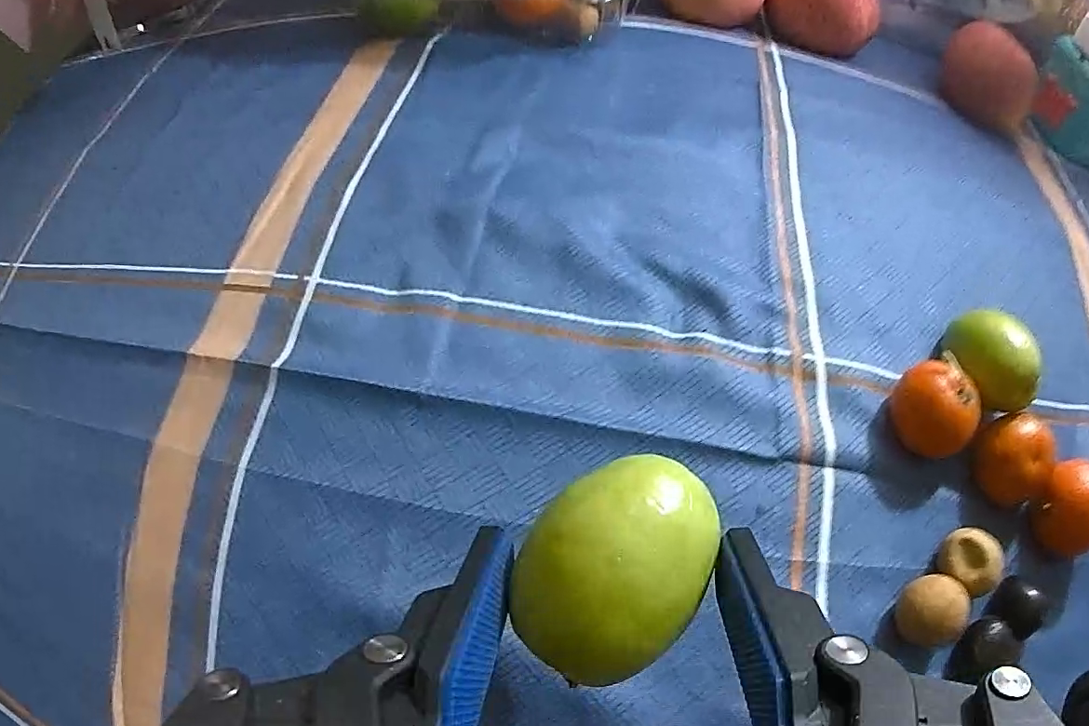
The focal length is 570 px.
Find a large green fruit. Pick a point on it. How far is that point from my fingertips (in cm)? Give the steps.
Where the fingertips would meet: pixel (604, 537), depth ≈ 13.1 cm
Large green fruit: pixel (614, 582), depth ≈ 10.1 cm
Forward = object depth - fingertip depth = 10.1 - 13.1 = -3.0 cm
Right of the fingertips ≈ 0.2 cm
Down from the fingertips ≈ 0.1 cm
Straight-line distance = sqrt(forward^2 + right^2 + down^2) = sqrt((-3.0)^2 + 0.2^2 + 0.1^2) = 3.0 cm
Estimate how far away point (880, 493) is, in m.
0.186
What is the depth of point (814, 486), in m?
0.185
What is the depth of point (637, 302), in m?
0.209
